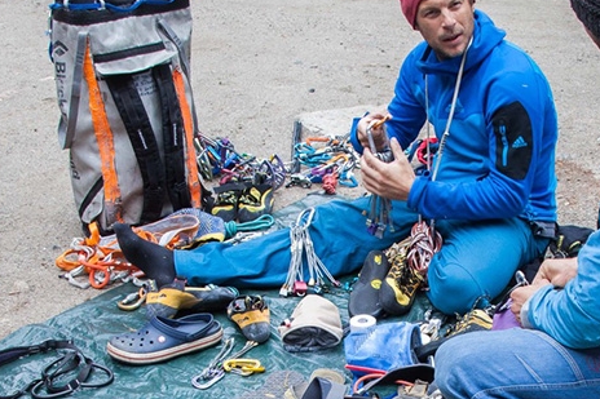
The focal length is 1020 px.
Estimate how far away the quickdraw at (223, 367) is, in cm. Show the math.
Edges: (235, 337), (193, 387)
Real size across the view ~ 26.8 cm
Size in pixels = sqrt((235 - 193)**2 + (387 - 337)**2) = 65 px
Depth = focal length * real size / size in pixels = 1020 * 26.8 / 65 = 420.6 cm
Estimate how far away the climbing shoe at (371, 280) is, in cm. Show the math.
Edges: (375, 250), (364, 314)
Real size across the view ~ 29.0 cm
Size in pixels = sqrt((375 - 364)**2 + (314 - 250)**2) = 65 px
Depth = focal length * real size / size in pixels = 1020 * 29.0 / 65 = 455.1 cm
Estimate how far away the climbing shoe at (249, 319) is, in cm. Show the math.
Edges: (255, 295), (255, 343)
Real size across the view ~ 20.7 cm
Size in pixels = 343 - 295 = 48 px
Depth = focal length * real size / size in pixels = 1020 * 20.7 / 48 = 439.9 cm
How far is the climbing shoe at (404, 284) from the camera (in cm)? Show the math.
Edges: (406, 246), (392, 316)
Real size across the view ~ 31.7 cm
Size in pixels = sqrt((406 - 392)**2 + (316 - 246)**2) = 71 px
Depth = focal length * real size / size in pixels = 1020 * 31.7 / 71 = 455.4 cm
